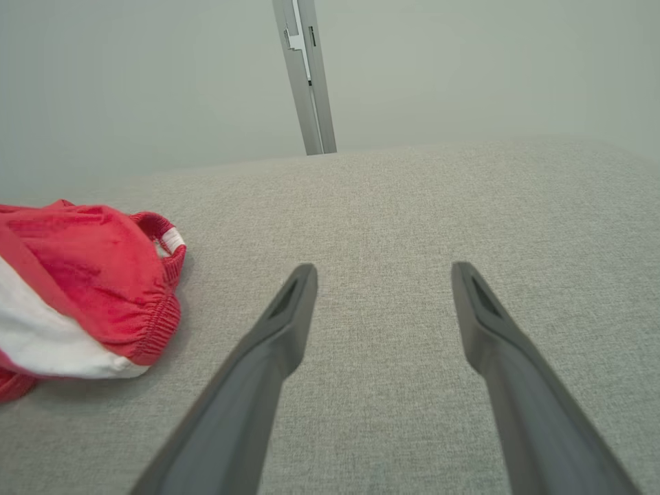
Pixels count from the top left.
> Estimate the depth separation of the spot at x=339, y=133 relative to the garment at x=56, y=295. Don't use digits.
Fifty-two centimetres.
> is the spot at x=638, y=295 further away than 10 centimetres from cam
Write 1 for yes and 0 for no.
1
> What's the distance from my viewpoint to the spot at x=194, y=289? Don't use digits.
Twenty-six centimetres.
